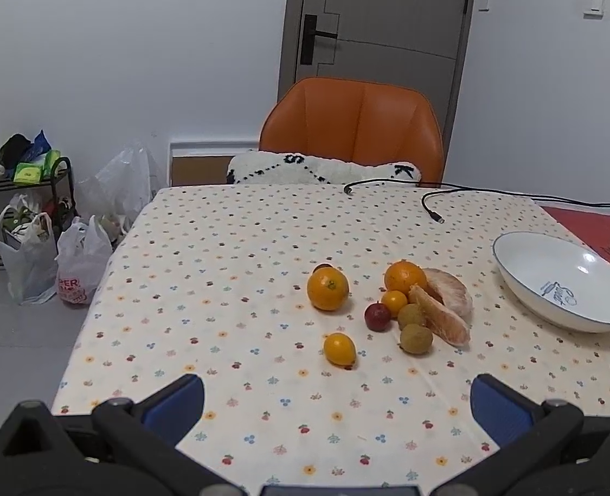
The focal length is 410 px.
camera to the small yellow-orange fruit @ [340, 349] distance pls
(in millimetres) Tell me briefly.
Somewhere near 308 mm.
As seen in the photo, which lies farther from the camera: the point at [47, 33] or the red plum-like fruit @ [377, 317]? Answer in a sentence.
The point at [47, 33] lies farther out.
How far apart are the red plum-like fruit @ [377, 317] and the point at [256, 90] in real space, point to point (millimetres)? Tell me briefly.
Approximately 1620 mm.
Could you check which is nearer to the camera, the point at [491, 63] or the point at [391, 445]? Tell me briefly.
the point at [391, 445]
Tell me how far into the scene the point at [361, 400] sits, measured from the camera. (in millimetres) Tell me briefly.
280 mm, roughly.
Looking at this photo, what's the depth of the point at [61, 5] (millimetres)? Tell me briefly.
Somewhere near 1343 mm.
